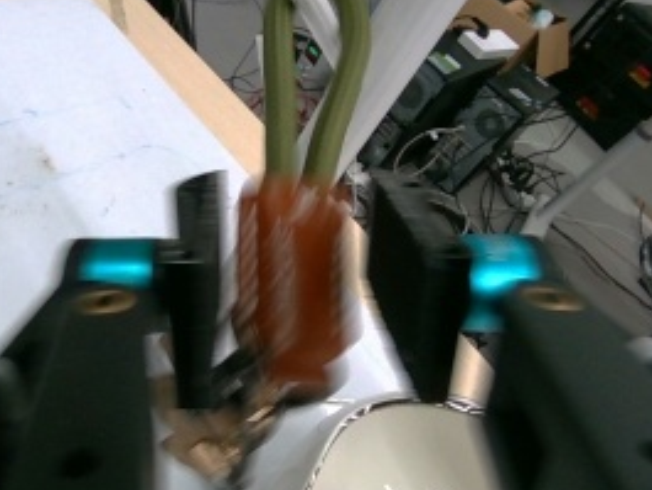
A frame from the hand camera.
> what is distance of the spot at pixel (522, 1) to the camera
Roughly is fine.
94 inches
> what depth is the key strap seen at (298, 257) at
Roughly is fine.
4 inches
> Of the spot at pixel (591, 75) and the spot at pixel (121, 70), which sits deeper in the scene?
the spot at pixel (591, 75)
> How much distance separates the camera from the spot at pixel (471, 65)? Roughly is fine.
59 inches
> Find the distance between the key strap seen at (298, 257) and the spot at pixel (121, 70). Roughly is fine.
15 inches
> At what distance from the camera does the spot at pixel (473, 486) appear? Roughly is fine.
8 inches
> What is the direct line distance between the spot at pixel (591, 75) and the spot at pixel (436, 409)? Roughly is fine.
107 inches
